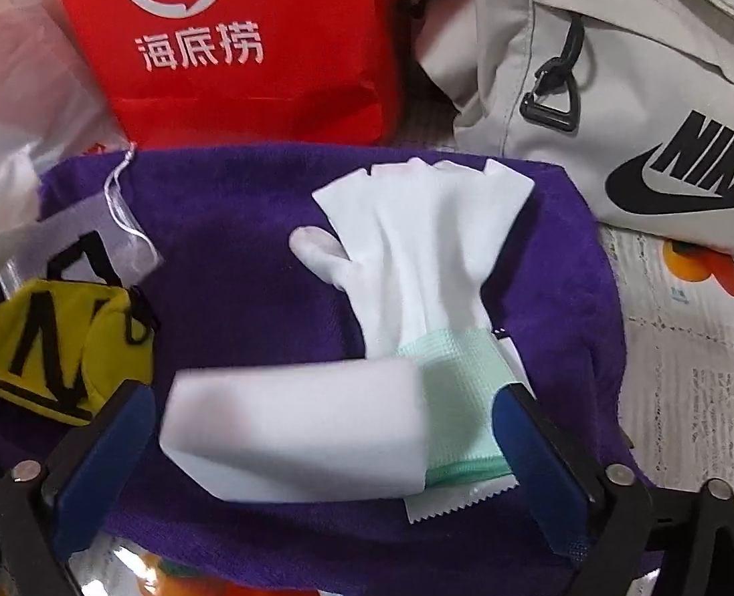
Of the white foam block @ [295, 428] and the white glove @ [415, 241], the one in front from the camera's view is the white foam block.
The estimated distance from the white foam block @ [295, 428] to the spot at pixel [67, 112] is 0.321 metres.
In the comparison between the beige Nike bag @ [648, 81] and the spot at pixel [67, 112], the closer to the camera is the beige Nike bag @ [648, 81].
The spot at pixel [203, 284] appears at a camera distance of 0.211 metres.
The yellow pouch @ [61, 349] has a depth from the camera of 0.166 metres.
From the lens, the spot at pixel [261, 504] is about 0.149 metres away.
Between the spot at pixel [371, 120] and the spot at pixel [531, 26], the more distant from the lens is the spot at pixel [371, 120].
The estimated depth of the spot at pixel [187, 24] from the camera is 0.186 metres.
